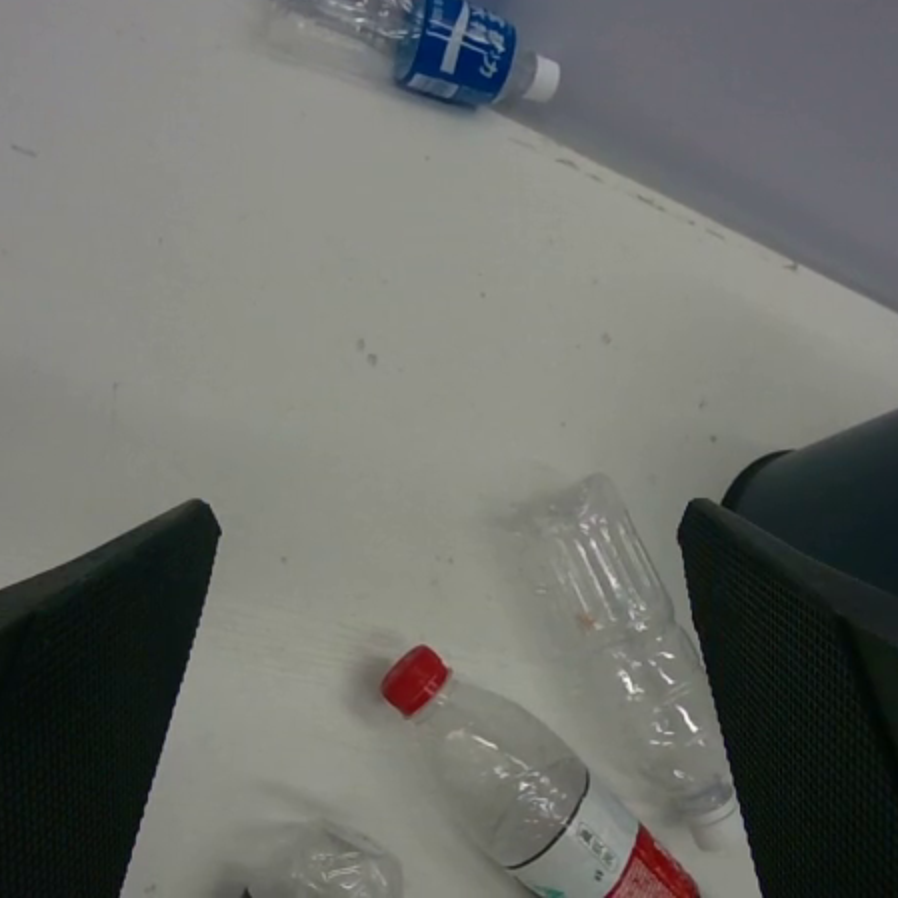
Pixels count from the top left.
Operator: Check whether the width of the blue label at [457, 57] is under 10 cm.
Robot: Yes.
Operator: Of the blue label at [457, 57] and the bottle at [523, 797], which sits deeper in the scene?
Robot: blue label
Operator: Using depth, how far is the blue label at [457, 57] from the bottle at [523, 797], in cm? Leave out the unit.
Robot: 45.6
